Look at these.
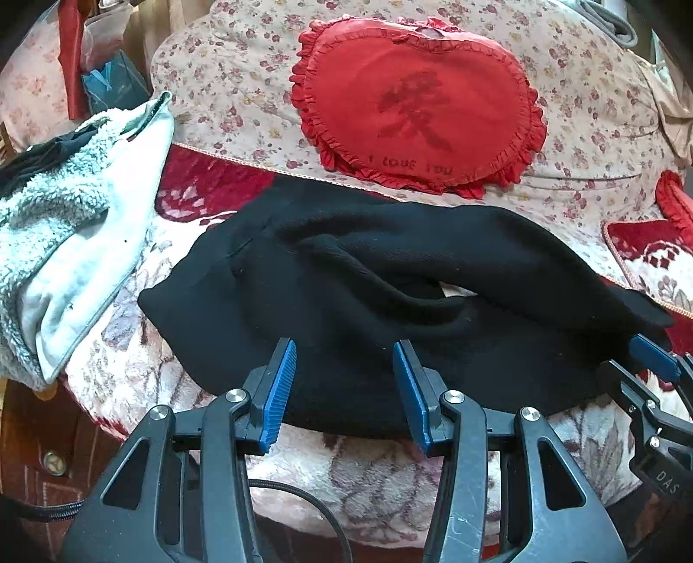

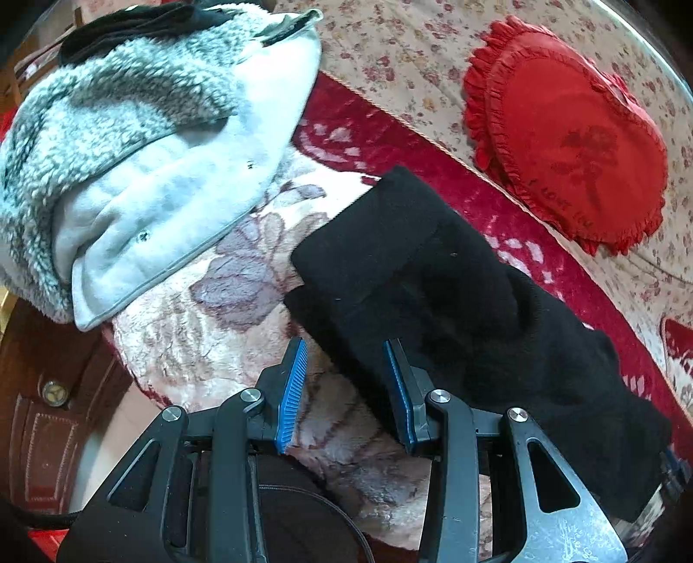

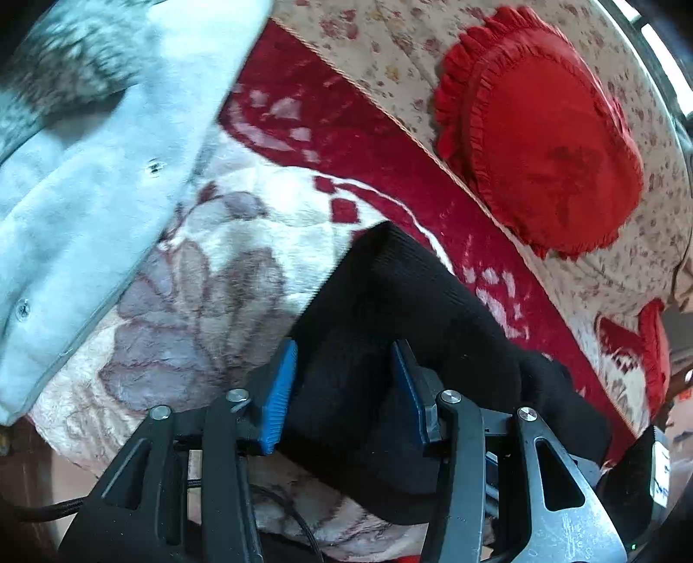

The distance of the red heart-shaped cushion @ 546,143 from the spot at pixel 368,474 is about 15.0 inches.
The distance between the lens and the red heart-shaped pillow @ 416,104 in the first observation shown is 12.2 inches.
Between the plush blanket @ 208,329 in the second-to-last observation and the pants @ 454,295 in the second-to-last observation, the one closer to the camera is the pants.
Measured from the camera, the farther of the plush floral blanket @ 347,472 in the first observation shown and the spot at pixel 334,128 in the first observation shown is the spot at pixel 334,128 in the first observation shown.
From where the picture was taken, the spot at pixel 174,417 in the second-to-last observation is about 2.5 inches away.
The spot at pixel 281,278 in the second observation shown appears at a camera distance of 7.7 inches.
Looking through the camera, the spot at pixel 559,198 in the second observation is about 11.3 inches away.
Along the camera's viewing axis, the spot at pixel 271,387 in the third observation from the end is 3.3 inches out.
